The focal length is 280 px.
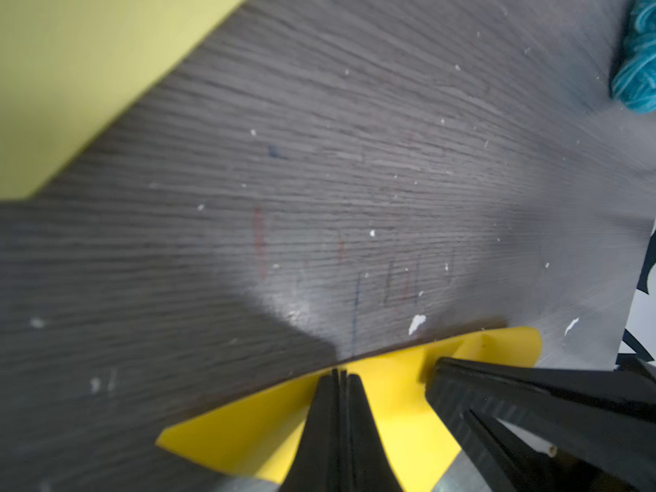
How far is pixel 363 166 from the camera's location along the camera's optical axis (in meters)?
0.087

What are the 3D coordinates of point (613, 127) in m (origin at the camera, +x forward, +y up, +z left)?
(0.213, 0.089, -0.229)

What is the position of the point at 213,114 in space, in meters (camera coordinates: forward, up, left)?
(0.061, 0.028, 0.026)

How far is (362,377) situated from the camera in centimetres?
10.7

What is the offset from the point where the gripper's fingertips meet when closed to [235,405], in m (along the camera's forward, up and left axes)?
(-0.017, 0.005, 0.028)

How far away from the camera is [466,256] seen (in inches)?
5.16

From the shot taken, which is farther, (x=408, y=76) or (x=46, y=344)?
(x=408, y=76)

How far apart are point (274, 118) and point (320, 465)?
7.6cm

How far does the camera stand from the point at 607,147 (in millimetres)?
214

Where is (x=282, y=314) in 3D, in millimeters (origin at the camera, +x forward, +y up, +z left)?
(83, -19, 13)

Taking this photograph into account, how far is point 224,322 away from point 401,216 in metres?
0.068

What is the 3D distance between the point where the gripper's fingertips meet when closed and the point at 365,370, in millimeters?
16

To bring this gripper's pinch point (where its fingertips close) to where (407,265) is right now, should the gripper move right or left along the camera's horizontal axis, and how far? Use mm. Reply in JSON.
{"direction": "right", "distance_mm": 30}

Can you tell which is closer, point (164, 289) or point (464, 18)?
point (164, 289)

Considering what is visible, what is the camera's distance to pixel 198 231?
2.57 inches

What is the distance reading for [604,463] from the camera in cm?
8.1

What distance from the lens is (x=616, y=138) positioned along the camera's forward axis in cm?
22.2

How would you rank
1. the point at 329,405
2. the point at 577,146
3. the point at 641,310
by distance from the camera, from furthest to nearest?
the point at 641,310
the point at 577,146
the point at 329,405

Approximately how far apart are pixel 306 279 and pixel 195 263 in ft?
0.104

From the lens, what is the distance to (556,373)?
10.1cm

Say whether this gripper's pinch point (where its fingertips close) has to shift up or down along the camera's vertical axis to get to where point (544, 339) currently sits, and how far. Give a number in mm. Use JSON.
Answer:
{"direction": "down", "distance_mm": 23}

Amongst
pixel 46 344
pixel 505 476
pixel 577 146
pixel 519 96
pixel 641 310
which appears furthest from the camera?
pixel 641 310

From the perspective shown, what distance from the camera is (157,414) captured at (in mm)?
70

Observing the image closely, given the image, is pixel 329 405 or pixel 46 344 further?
pixel 329 405

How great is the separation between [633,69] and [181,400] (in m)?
0.301

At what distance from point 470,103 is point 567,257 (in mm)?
177

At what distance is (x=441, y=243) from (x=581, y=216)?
0.178 metres
